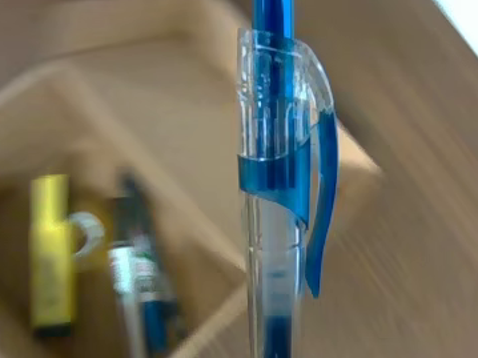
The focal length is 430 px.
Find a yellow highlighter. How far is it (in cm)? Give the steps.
Pixel: (51, 230)
Edge pixels: (50, 175), (53, 336)
Span in pixels = √((53 − 50)² + (336 − 175)²) = 161 px
Real span ≈ 11.8 cm
Depth = focal length × real span ÷ span in pixels = 430 × 11.8 ÷ 161 = 31.5 cm
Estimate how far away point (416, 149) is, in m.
0.415
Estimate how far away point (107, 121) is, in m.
0.267
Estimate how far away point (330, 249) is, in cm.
38.1
